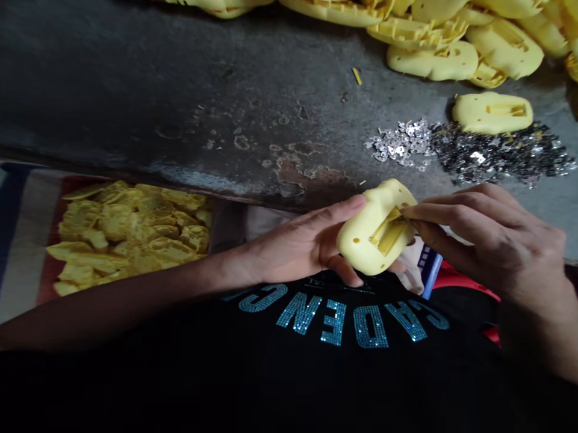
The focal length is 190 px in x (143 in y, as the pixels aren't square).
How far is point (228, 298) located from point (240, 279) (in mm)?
18

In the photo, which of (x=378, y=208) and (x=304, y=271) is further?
(x=304, y=271)

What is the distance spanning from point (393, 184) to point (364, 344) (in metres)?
0.166

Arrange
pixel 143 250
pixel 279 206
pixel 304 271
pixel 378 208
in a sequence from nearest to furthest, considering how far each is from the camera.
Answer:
pixel 378 208, pixel 304 271, pixel 279 206, pixel 143 250

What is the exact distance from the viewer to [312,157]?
0.742ft

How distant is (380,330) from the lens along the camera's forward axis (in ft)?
0.439

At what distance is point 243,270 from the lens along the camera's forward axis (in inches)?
6.80

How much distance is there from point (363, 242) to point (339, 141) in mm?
175

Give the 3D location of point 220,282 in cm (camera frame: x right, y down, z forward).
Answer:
(-5.2, 7.1, 18.0)

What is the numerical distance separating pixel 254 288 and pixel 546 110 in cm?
48.3

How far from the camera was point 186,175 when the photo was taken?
9.53 inches

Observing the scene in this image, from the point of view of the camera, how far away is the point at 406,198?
0.155m

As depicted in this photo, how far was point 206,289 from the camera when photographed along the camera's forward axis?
0.183 meters

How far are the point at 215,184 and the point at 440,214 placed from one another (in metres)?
0.220

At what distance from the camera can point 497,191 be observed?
0.328ft

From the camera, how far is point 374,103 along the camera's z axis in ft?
0.723

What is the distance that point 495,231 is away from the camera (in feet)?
0.273

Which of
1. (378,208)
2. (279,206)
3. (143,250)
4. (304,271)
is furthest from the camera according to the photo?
(143,250)

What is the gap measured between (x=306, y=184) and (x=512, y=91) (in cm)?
34.4

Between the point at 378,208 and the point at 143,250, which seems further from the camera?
the point at 143,250

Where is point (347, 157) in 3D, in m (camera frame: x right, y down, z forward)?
(0.068, -0.094, 0.221)

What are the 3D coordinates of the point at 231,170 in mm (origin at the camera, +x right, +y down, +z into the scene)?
(-58, -67, 236)

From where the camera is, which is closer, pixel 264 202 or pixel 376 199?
pixel 376 199
